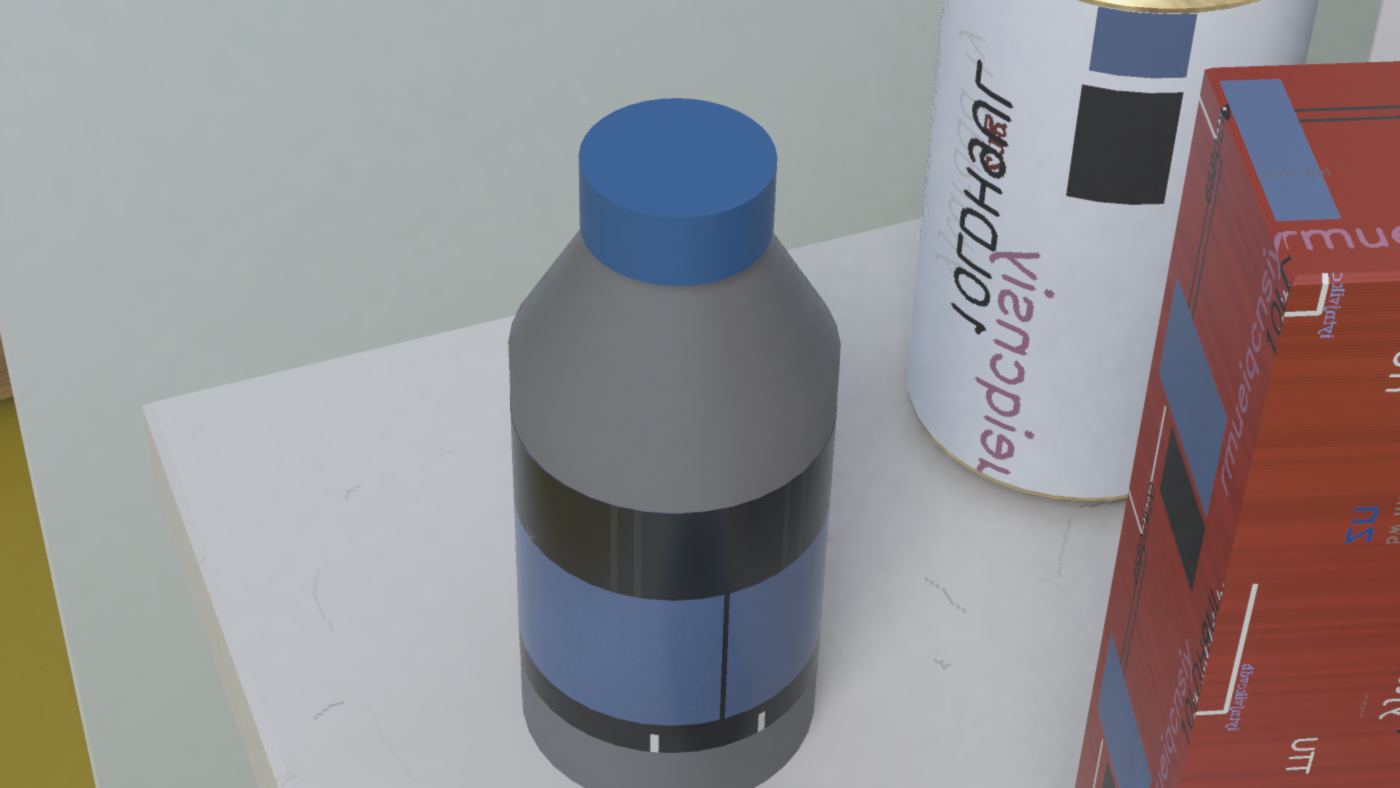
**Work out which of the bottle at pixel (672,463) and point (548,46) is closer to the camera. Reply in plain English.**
Depth-wise, of the bottle at pixel (672,463) and point (548,46), the nearer is the bottle at pixel (672,463).

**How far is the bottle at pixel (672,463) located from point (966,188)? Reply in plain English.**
Measured point to point, the bottle at pixel (672,463) and point (966,188) are 4.1 in apart.

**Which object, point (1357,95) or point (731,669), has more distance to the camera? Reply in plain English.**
Of the pair point (1357,95) and point (731,669), the one farther out is point (731,669).

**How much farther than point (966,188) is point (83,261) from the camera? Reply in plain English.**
The depth of point (83,261) exceeds that of point (966,188) by 12.5 in.

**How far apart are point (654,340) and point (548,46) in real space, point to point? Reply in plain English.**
Taking depth into account, point (654,340) and point (548,46) are 16.8 in apart.

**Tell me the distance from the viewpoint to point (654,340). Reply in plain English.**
Point (654,340) sits 15.5 in from the camera.

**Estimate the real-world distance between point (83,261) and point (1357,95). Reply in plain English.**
The Euclidean distance from point (83,261) to point (1357,95) measures 22.0 in.

